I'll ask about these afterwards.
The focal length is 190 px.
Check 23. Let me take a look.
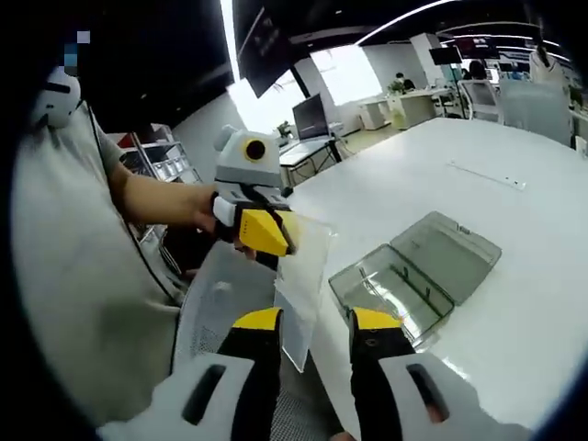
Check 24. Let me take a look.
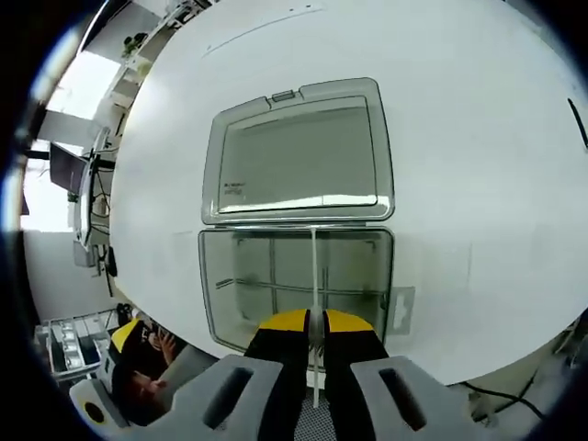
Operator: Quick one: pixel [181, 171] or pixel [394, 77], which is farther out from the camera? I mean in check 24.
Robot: Pixel [181, 171].
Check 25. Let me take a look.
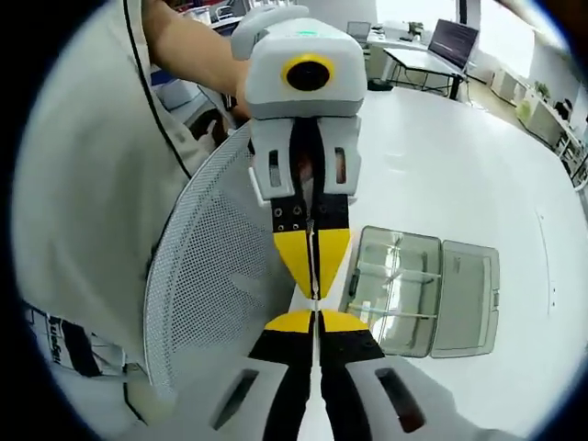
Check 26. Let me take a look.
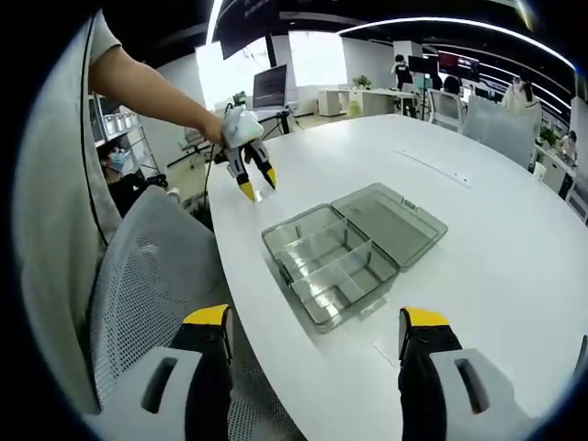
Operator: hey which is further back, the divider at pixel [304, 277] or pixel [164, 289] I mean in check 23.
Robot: Pixel [164, 289].
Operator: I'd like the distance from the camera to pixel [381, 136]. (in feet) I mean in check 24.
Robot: Roughly 0.4 ft.
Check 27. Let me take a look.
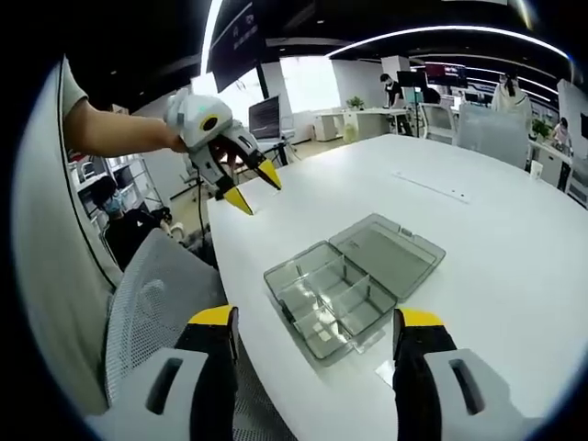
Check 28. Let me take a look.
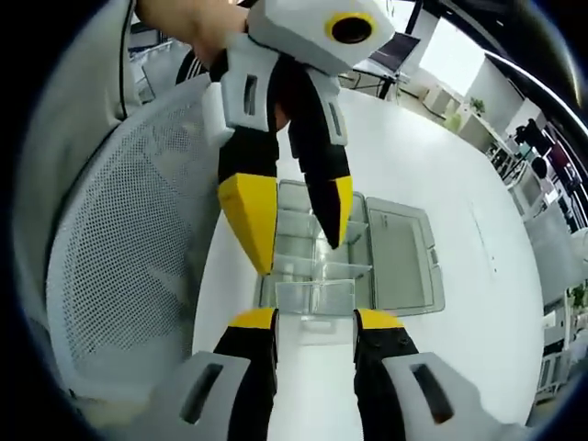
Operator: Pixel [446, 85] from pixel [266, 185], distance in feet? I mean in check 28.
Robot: Roughly 17.7 ft.
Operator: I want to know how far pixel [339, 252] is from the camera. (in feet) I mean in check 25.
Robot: Roughly 0.4 ft.
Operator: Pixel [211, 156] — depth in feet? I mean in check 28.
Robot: Roughly 0.9 ft.
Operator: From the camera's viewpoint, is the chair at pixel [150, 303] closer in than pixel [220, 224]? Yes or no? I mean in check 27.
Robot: Yes.
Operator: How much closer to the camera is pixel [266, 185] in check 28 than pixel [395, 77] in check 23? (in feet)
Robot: 12.6 ft.
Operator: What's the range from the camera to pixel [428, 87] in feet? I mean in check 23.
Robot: Roughly 10.0 ft.
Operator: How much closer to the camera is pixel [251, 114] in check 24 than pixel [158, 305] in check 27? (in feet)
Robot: 0.2 ft.
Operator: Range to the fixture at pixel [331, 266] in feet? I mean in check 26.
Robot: Roughly 0.7 ft.
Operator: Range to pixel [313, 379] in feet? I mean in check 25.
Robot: Roughly 0.7 ft.
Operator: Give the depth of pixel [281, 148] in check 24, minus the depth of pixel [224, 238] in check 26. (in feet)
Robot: -0.6 ft.
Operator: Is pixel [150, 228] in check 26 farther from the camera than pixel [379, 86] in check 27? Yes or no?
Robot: No.
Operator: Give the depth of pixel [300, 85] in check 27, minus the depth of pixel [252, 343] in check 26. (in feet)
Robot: 12.3 ft.
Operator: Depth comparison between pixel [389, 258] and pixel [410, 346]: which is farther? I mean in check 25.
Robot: Pixel [389, 258].
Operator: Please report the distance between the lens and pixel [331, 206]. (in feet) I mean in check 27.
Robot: Roughly 1.6 ft.
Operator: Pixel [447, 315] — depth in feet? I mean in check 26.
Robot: Roughly 0.6 ft.
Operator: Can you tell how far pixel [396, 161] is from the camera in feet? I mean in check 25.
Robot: Roughly 1.2 ft.
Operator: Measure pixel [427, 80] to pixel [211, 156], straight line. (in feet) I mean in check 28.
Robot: Roughly 16.7 ft.
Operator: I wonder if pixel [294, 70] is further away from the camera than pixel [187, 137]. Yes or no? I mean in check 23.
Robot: No.
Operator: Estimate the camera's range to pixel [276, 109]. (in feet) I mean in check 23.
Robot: Roughly 11.9 ft.
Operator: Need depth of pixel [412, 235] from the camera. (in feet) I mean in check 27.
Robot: Roughly 1.0 ft.
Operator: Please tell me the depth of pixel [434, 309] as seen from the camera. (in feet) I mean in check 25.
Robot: Roughly 0.6 ft.
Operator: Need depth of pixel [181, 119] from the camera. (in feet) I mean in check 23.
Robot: Roughly 10.3 ft.
